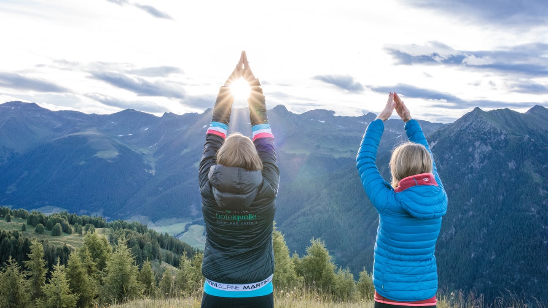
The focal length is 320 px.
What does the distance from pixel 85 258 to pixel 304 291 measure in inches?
1530

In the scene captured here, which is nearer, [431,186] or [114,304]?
[431,186]

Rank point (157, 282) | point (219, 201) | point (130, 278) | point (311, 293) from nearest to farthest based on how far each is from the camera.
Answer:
point (219, 201), point (311, 293), point (130, 278), point (157, 282)

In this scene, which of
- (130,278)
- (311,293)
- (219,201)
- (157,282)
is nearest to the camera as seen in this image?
(219,201)

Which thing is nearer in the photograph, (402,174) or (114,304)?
(402,174)

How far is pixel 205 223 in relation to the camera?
158 inches

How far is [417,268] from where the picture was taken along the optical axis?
403 centimetres

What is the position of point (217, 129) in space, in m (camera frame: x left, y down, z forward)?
(0.76, -0.33, 4.35)

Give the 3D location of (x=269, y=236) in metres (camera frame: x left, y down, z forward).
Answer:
(0.06, 1.05, 4.12)

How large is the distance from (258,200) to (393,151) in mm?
2051

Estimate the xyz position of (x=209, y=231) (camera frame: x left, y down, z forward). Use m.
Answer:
(0.81, 0.96, 4.03)

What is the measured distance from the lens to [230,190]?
3.49m

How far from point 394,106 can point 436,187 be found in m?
1.55

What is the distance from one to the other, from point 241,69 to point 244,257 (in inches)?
111

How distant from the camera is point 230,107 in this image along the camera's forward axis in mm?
4785

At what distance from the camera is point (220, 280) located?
154 inches

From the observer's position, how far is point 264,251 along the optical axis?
4.08m

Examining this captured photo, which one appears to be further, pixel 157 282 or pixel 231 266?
pixel 157 282

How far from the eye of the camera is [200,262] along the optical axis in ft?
121

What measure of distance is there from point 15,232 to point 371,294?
286 ft

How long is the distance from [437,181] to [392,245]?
1.04 meters

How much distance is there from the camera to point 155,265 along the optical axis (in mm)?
69188

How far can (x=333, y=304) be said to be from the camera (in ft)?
30.3
